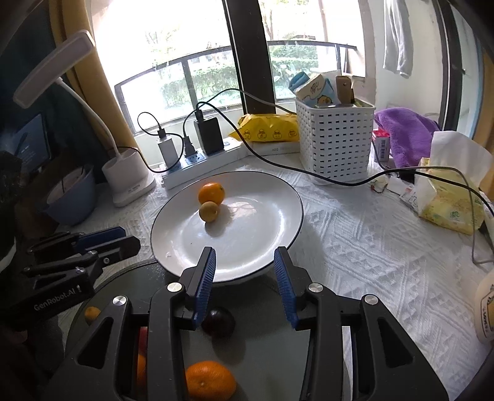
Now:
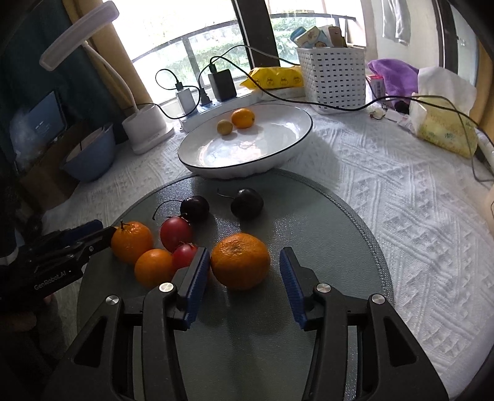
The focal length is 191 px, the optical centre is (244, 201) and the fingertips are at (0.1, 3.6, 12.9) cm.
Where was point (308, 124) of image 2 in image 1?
[298, 213]
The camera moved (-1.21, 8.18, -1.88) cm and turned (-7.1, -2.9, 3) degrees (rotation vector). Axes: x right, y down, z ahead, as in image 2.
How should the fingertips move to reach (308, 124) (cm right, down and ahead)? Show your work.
Same point in image 1: (298, 213)
Lens distortion: too large to triangulate
Depth: about 20.2 cm
Right of the camera: about 7.6 cm
Down from the camera: about -9.1 cm
From the fingertips = (right, down, depth) - fingertips = (7.6, -9.1, 20.2) - (0.1, 3.6, 12.9) = (7.5, -12.7, 7.3) cm
Between the fingers? no
